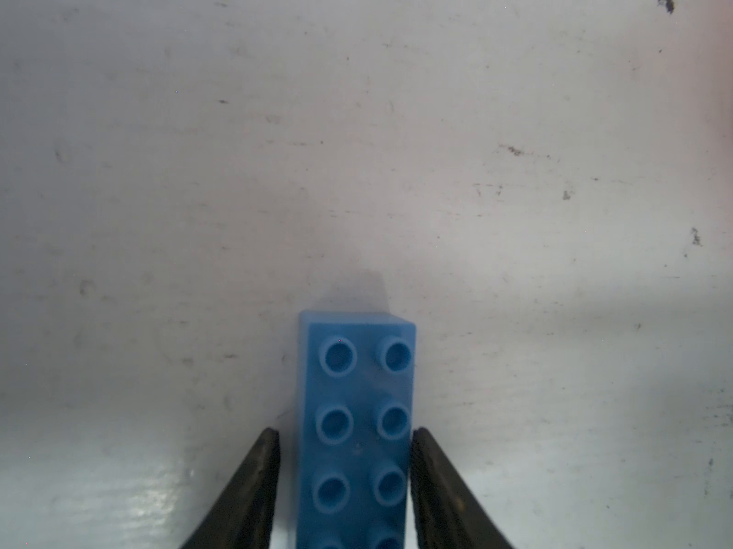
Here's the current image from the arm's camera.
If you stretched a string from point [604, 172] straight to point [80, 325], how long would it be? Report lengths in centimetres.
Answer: About 19.2 cm apart.
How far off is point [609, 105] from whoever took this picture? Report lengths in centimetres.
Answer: Point [609, 105] sits about 13.5 cm away.
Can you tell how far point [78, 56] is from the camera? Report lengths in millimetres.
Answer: That's 76 mm.
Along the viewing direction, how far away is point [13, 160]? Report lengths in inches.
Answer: The camera is 2.9 in from point [13, 160].
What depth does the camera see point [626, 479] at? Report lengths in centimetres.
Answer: Estimated at 14.3 cm.
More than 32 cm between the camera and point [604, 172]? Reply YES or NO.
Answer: NO
